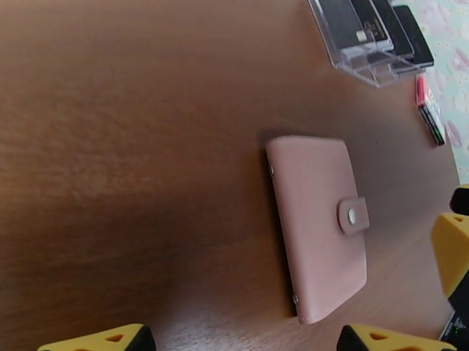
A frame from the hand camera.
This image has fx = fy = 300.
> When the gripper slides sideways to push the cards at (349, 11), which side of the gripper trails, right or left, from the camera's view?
Left.
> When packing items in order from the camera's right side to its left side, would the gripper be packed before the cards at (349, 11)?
No.
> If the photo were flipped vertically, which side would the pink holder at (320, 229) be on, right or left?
Right.
